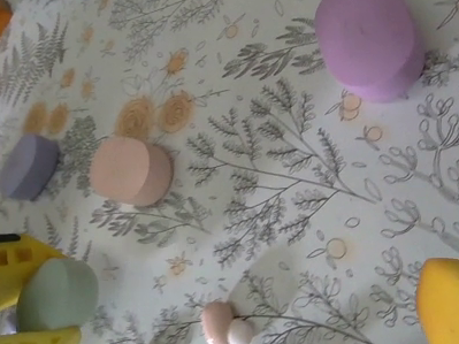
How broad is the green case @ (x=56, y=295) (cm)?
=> ~4.7 centimeters
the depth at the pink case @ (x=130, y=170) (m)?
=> ~0.272 meters
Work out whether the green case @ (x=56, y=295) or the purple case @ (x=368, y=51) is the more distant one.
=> the green case
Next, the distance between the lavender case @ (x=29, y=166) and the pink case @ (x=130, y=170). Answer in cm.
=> ~12.6 centimeters
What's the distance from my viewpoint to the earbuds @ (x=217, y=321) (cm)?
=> ~21.5 centimeters
